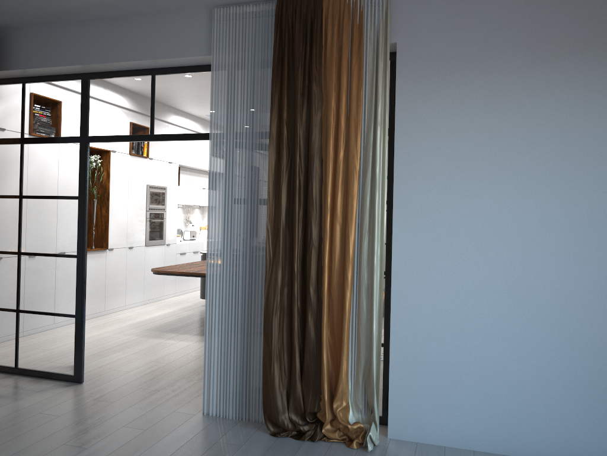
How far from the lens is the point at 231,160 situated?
12.8ft

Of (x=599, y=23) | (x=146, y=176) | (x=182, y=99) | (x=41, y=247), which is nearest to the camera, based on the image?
(x=599, y=23)

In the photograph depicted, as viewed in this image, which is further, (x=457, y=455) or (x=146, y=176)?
(x=146, y=176)

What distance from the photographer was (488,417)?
3.40m

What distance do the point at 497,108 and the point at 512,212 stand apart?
68cm

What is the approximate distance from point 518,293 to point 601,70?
147cm

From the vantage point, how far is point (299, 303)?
3688mm

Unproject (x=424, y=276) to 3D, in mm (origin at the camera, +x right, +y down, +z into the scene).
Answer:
(814, 421, 3528)

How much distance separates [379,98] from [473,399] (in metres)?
2.08

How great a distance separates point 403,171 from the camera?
3576 mm

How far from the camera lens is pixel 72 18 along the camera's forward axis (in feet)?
14.1

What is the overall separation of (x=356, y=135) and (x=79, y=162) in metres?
2.54

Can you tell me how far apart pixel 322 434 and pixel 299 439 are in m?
0.16

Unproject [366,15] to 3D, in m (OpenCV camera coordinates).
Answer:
(0.44, -1.37, 3.62)

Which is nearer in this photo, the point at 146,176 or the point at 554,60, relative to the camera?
the point at 554,60

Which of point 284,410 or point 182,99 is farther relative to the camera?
point 182,99

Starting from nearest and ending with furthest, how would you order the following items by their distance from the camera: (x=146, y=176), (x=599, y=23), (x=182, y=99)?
(x=599, y=23) < (x=182, y=99) < (x=146, y=176)

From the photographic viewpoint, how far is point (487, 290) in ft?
11.2

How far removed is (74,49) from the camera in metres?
4.37

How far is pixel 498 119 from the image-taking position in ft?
11.2

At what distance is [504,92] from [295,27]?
4.86ft

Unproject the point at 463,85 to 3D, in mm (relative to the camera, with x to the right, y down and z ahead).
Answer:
(1058, -846, 3468)

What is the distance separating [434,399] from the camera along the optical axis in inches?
138
